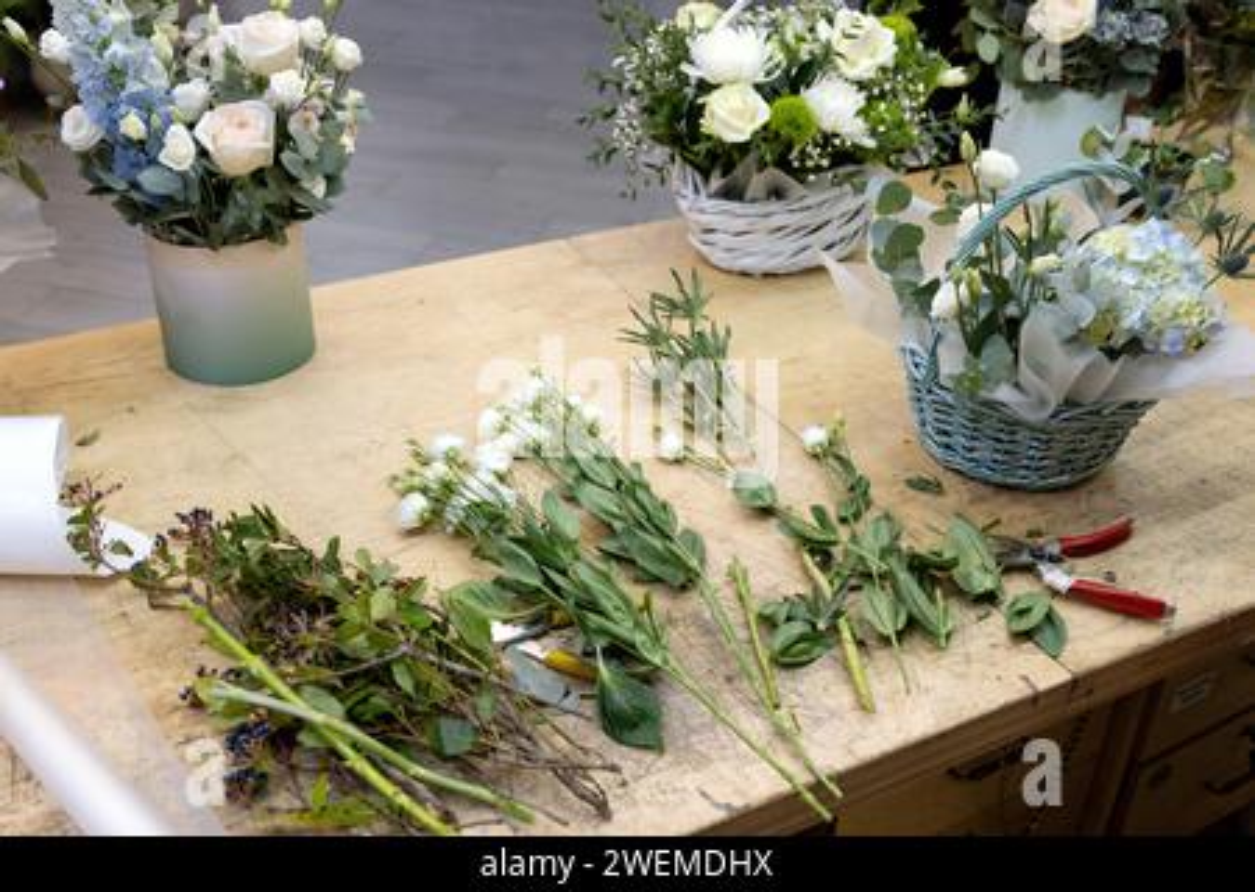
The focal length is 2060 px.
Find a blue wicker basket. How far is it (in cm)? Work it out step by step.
Position in the image: (994, 422)
Edge pixels: (1005, 486), (1050, 174)
Size in pixels = √((1050 − 1005)² + (486 − 174)²) = 315 px
Physical size ≈ 29.3 cm
Depth = focal length × physical size / size in pixels = 2060 × 29.3 / 315 = 191.6 cm
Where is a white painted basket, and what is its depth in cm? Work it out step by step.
Position in the image: (773, 227)
Edge pixels: (690, 224), (865, 227)
Size in pixels = √((865 − 690)² + (227 − 224)²) = 175 px
Physical size ≈ 19.4 cm
Depth = focal length × physical size / size in pixels = 2060 × 19.4 / 175 = 228.4 cm
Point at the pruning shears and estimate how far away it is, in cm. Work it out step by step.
Position in the image: (1072, 583)
Edge pixels: (997, 536), (1172, 609)
Size in pixels = √((1172 − 997)² + (609 − 536)²) = 190 px
Physical size ≈ 17.0 cm
Depth = focal length × physical size / size in pixels = 2060 × 17.0 / 190 = 184.3 cm
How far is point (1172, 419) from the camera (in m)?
2.07
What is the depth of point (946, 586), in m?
1.82
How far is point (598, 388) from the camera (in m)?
2.09
